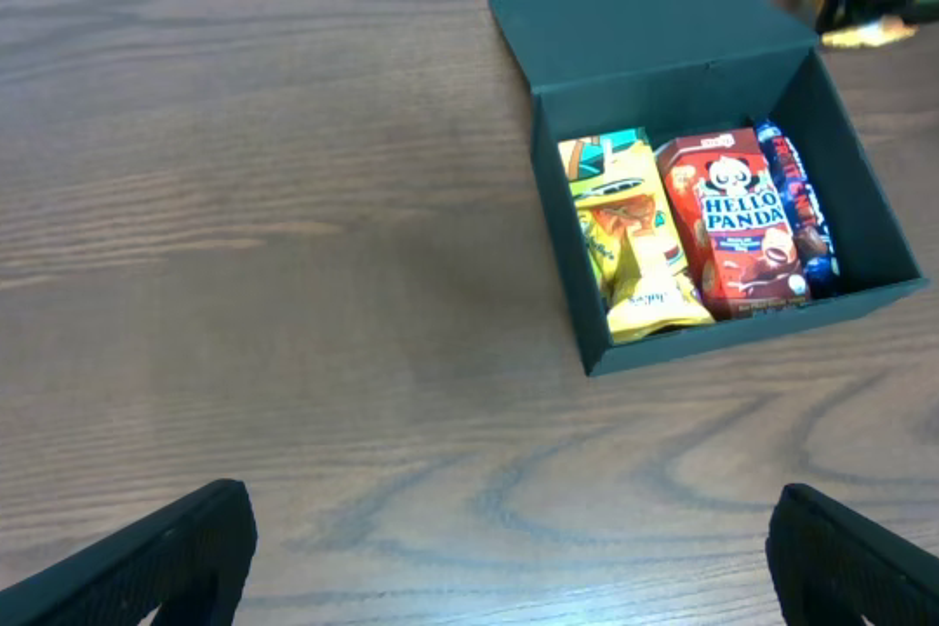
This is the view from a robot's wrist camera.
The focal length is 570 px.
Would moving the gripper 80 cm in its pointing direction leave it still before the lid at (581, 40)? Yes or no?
No.
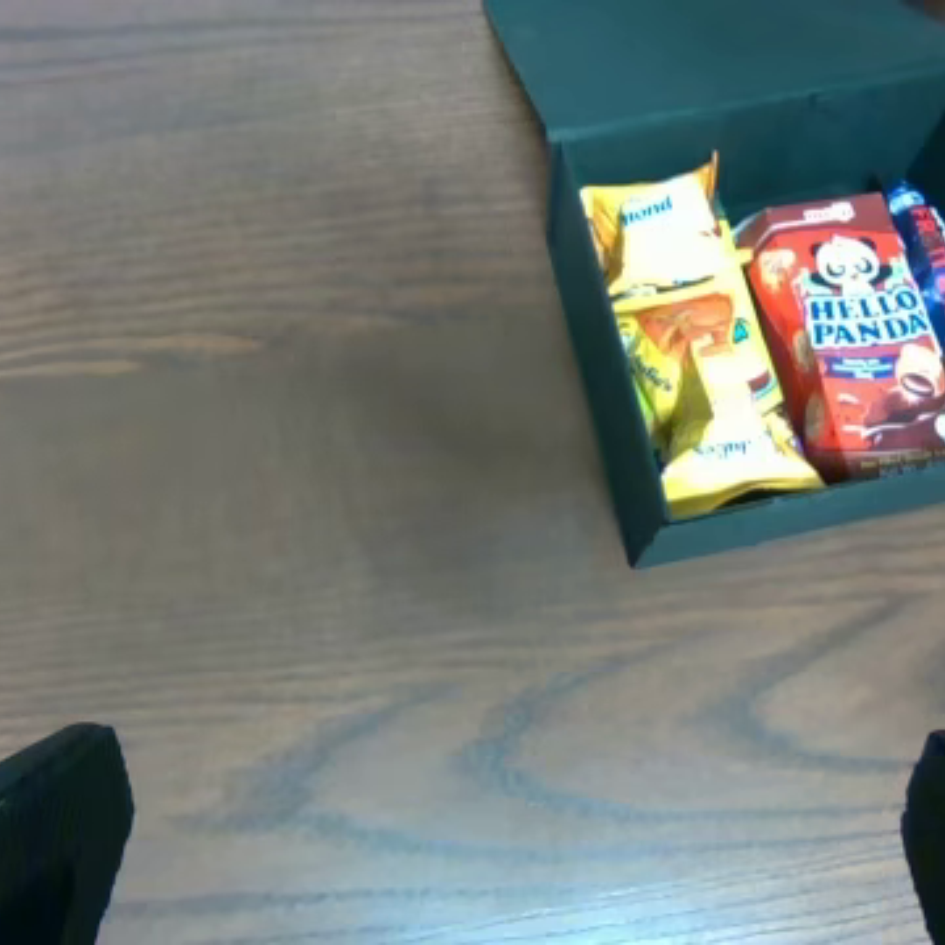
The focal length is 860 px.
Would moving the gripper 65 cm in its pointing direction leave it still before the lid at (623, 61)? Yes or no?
No.
